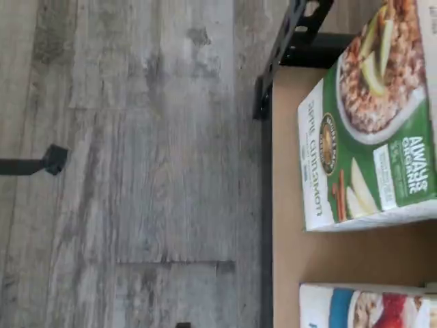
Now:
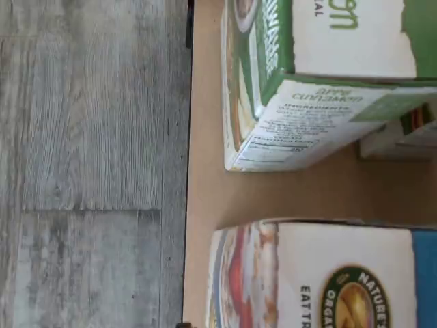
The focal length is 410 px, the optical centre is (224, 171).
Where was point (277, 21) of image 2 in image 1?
[424, 159]
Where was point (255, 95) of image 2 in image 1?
[385, 196]
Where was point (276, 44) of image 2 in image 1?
[425, 175]
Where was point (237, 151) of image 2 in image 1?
[336, 223]
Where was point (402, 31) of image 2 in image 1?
out of view
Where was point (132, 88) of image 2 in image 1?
[207, 154]
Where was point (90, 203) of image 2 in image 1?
[175, 256]
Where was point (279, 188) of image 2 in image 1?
[351, 246]
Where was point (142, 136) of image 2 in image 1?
[217, 196]
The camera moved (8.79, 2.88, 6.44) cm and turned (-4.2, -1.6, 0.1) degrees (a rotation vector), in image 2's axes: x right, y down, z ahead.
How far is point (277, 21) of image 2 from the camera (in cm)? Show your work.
In image 1: (424, 159)
Lens distortion: small
Corrected for the turn = (424, 159) rotated by (4.2, 1.6, -0.1) degrees = (439, 128)
Shift in x = 439 - 277 = 162 px
Pixels from centre = 439 - 224 = 215 px
Depth = (focal length * move right - pixels from centre * move ahead) / shift = (410 * 8.79 - 215 * 6.44) / 162 = (3603.9 - 1384.6) / 162 = 2219.3 / 162 = 13.7 cm
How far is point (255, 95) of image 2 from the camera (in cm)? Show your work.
In image 1: (385, 196)
Lens distortion: small
Corrected for the turn = (385, 196) rotated by (4.2, 1.6, -0.1) degrees = (398, 166)
Shift in x = 398 - 255 = 143 px
Pixels from centre = 398 - 224 = 174 px
Depth = (focal length * move right - pixels from centre * move ahead) / shift = (410 * 8.79 - 174 * 6.44) / 143 = (3603.9 - 1120.56) / 143 = 2483.34 / 143 = 17.4 cm
